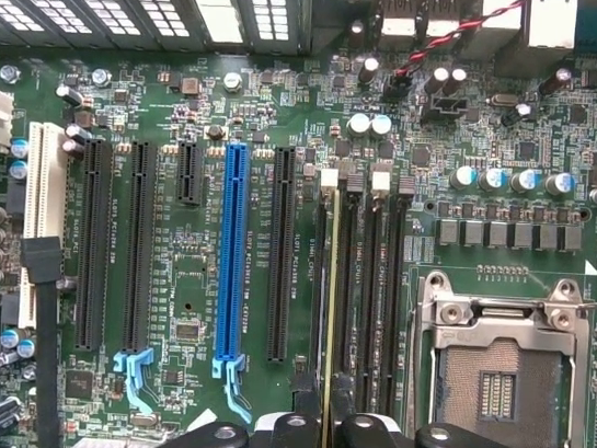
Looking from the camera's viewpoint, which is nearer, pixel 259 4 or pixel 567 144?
pixel 259 4

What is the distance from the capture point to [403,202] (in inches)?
6.89

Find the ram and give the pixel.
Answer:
(329, 303)

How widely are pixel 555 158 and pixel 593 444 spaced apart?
12.4 centimetres

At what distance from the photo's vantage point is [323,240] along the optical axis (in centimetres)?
18.6

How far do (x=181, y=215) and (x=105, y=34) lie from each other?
0.08m

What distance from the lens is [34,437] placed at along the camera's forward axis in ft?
0.61

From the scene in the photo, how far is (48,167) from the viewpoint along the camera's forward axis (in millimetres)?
177

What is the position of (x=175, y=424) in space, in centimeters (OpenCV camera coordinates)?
(-5.4, 8.8, 18.4)

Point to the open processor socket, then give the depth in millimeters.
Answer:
[496, 379], 181 millimeters

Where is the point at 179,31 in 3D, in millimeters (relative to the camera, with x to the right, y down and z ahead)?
(-48, -77, 175)

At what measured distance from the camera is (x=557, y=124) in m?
0.19

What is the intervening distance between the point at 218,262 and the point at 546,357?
0.15 metres

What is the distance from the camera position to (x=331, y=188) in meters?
0.17

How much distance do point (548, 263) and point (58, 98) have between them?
227 millimetres

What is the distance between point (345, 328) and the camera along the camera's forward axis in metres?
0.18

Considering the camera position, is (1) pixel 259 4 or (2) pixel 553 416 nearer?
(1) pixel 259 4

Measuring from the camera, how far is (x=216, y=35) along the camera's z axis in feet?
0.59
